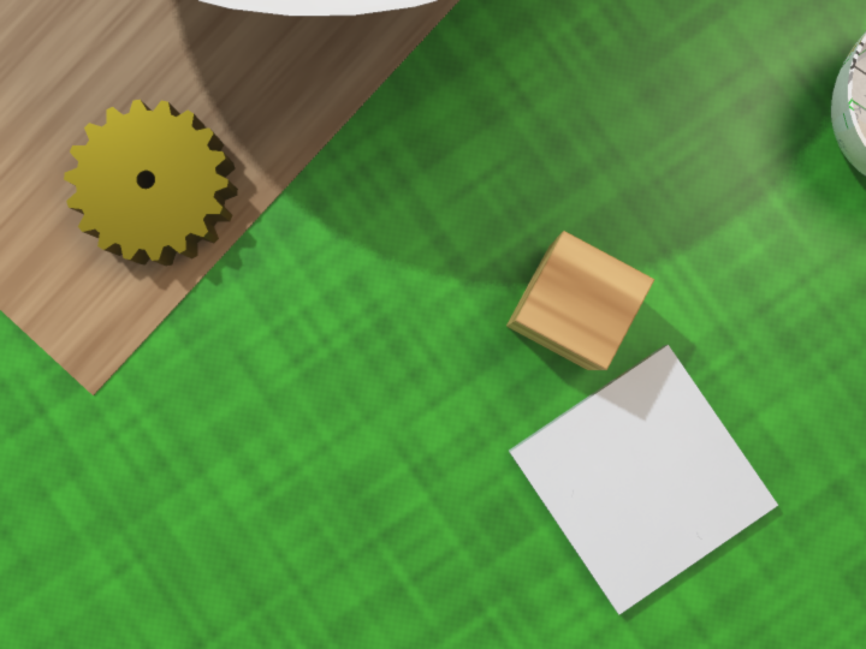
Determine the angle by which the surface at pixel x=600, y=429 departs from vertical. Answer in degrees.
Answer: ~90 deg
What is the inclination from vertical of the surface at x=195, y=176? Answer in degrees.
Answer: ~90 deg
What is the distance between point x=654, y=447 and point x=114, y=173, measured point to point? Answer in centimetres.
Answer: ~18.7 centimetres
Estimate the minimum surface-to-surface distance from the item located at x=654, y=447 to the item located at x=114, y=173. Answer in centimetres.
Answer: ~11.5 centimetres
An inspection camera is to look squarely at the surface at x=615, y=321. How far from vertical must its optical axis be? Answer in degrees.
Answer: ~0 deg
